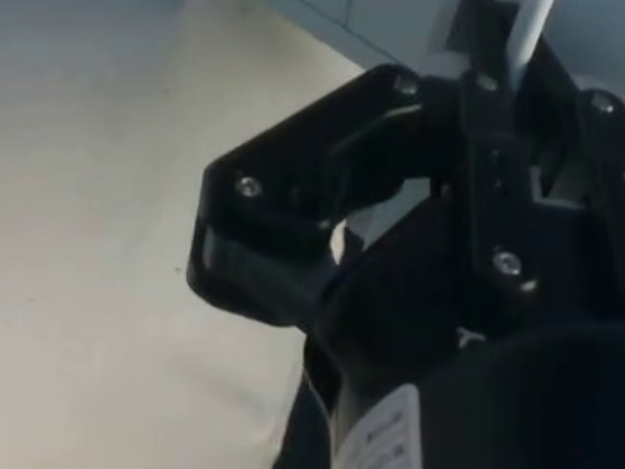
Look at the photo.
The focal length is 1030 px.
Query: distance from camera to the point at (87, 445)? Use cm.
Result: 83.6
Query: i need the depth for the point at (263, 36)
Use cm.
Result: 68.3
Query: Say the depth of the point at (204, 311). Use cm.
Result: 84.8
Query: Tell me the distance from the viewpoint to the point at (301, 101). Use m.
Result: 0.764
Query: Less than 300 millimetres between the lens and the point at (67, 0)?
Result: No.
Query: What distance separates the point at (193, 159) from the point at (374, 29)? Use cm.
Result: 19.9
